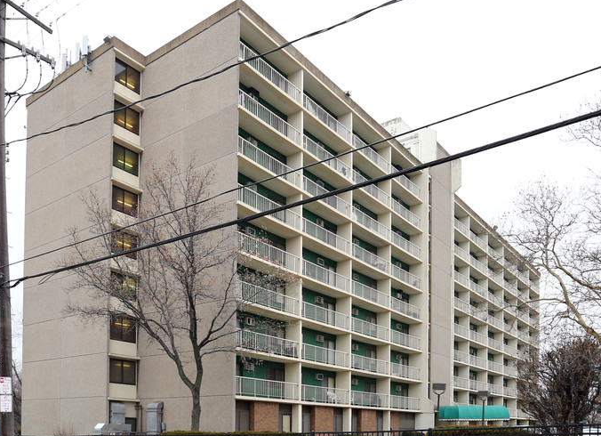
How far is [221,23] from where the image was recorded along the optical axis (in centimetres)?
3436

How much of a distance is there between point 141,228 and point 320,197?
19.1 m

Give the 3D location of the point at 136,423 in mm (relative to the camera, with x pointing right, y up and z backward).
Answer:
(-7917, -9927, -35036)

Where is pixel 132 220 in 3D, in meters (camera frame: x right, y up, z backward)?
(-7.65, -0.10, -32.87)

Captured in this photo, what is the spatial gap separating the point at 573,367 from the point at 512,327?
55.0 meters

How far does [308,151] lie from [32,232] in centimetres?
1593

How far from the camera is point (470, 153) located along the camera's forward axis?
1085cm

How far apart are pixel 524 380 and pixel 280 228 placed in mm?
16575

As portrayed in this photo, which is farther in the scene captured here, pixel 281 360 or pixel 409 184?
pixel 409 184

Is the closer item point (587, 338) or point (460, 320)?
point (587, 338)

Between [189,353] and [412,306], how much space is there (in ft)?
75.1

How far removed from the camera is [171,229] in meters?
30.0

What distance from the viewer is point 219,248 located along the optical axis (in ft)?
99.2

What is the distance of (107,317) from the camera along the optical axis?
30.9 m

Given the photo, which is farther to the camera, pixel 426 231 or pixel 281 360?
pixel 426 231

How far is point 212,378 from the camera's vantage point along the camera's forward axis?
32.4 meters

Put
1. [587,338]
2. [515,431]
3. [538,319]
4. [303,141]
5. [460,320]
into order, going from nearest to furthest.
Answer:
1. [515,431]
2. [587,338]
3. [538,319]
4. [303,141]
5. [460,320]

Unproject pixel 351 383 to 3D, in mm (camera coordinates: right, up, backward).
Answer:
(3060, -9869, -43402)

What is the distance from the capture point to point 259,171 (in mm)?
34924

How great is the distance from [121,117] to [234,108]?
7034mm

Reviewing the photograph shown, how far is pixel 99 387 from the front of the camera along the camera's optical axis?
33.7m

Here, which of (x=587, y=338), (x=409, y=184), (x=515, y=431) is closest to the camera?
(x=515, y=431)

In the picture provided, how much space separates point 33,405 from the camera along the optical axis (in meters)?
38.3
